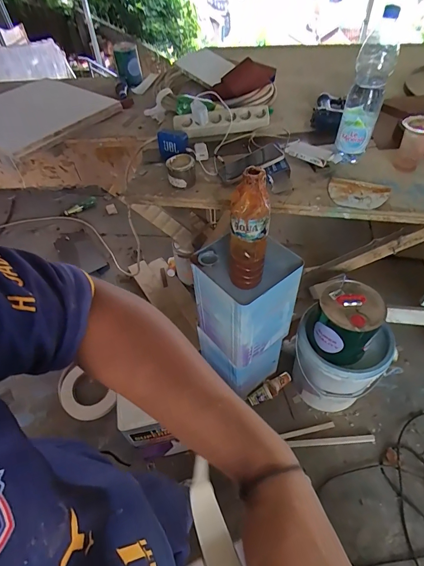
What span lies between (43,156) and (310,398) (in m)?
1.333

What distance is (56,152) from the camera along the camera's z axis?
1.240 metres

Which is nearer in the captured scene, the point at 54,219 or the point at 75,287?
the point at 75,287

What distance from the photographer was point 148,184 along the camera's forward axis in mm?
957

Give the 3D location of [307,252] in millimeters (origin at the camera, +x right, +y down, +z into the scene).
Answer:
(558, -178, 1998)

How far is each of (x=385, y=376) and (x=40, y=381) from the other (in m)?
1.416

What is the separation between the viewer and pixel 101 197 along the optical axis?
2336 mm

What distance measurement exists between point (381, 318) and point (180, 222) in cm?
88.9

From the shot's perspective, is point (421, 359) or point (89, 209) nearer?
point (421, 359)

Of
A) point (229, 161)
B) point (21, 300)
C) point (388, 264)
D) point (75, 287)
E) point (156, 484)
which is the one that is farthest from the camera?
point (388, 264)

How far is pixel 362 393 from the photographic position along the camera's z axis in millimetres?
1191

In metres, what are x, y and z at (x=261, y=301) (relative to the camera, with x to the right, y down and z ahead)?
(0.130, 0.048, 0.890)

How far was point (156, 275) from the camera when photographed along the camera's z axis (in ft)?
6.248

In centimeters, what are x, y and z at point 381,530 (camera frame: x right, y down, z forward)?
(54.8, 80.3, 108.3)

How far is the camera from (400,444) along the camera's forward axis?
1251 millimetres

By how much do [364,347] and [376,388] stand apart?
17.83 inches

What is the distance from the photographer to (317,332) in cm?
105.5

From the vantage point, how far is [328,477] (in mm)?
1209

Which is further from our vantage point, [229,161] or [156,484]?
[229,161]

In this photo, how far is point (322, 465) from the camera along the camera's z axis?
1.230 metres

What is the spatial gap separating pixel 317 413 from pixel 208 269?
81.6 centimetres

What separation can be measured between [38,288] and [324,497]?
1.294m

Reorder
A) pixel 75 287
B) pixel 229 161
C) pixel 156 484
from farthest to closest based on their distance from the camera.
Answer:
pixel 229 161 → pixel 156 484 → pixel 75 287
